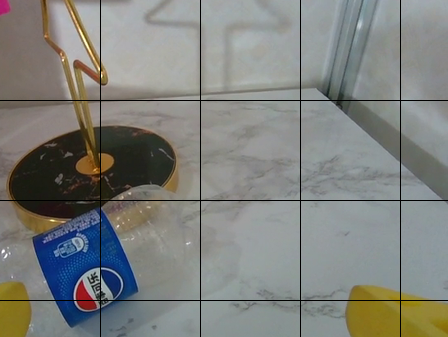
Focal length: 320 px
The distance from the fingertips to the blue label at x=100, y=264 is 9 cm.
